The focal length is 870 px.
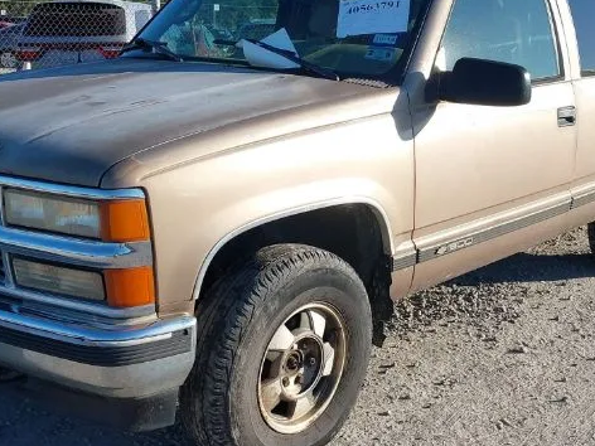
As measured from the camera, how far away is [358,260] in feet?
12.2

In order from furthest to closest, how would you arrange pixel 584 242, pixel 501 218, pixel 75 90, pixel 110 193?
pixel 584 242 > pixel 501 218 > pixel 75 90 > pixel 110 193

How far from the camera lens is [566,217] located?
4726 mm

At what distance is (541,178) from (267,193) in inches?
74.9

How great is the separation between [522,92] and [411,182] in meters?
0.56

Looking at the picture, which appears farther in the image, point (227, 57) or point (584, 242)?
point (584, 242)

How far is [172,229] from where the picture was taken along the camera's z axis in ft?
8.92

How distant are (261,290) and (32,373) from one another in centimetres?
80

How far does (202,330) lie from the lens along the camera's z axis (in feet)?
9.63

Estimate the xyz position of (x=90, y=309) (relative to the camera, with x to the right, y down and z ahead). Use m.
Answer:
(-0.64, 0.27, 2.69)

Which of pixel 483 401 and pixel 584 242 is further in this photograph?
pixel 584 242

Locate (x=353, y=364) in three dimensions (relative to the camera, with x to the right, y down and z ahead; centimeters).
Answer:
(23, 57, 347)

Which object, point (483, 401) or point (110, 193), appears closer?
point (110, 193)

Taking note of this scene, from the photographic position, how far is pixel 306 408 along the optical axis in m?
3.42

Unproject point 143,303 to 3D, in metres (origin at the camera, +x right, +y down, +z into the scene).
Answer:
(-0.48, 0.25, 2.69)

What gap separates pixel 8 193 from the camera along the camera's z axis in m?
2.78

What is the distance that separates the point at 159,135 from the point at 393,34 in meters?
1.36

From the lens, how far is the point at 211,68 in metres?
3.90

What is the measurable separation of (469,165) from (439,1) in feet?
2.37

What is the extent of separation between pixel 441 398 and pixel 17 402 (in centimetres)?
190

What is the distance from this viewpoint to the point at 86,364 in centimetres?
270

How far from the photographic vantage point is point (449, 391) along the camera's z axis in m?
4.03

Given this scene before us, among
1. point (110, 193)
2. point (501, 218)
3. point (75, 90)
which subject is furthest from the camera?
point (501, 218)
